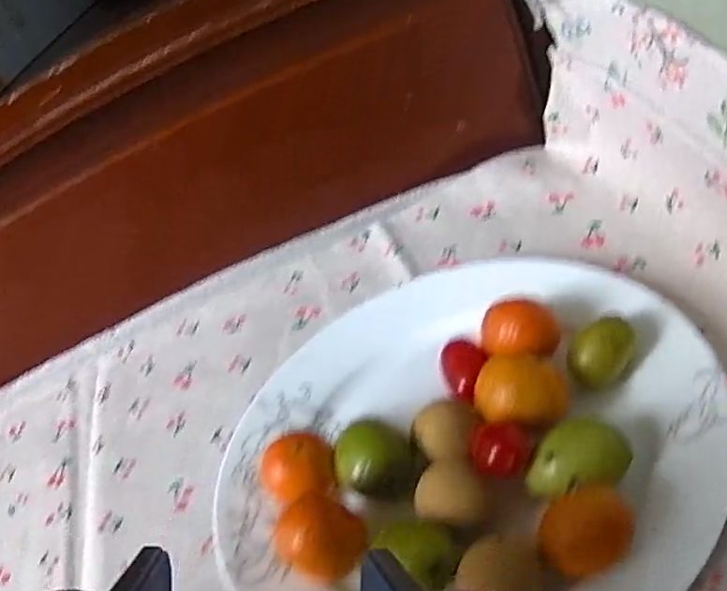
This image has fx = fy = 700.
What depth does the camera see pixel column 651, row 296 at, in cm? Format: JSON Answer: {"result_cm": 27.6}
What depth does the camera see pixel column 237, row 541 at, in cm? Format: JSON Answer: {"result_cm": 25.1}
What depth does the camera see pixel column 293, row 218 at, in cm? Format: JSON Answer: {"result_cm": 40.8}
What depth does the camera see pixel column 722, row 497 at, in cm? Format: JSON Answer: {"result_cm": 19.8}
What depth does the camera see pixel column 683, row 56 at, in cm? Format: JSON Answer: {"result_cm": 26.0}
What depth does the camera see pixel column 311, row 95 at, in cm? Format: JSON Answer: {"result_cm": 36.8}
